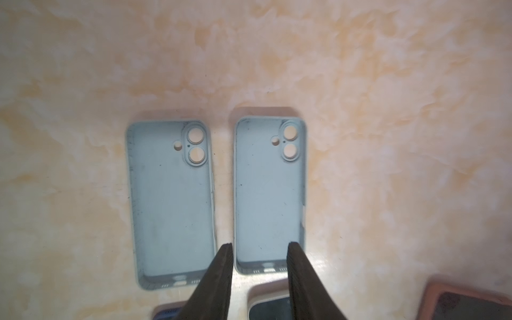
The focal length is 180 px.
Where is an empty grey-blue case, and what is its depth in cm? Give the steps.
Position in the image: (267, 194)
Edge pixels: (270, 116), (270, 272)
Size in the image = 272 − 116 = 156 px
Physical size ≈ 15.5 cm
Depth = focal length × physical size / size in the image = 180 × 15.5 / 156 = 17.9 cm
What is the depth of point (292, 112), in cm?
19.0
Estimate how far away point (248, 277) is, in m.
0.191
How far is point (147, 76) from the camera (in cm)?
17.1
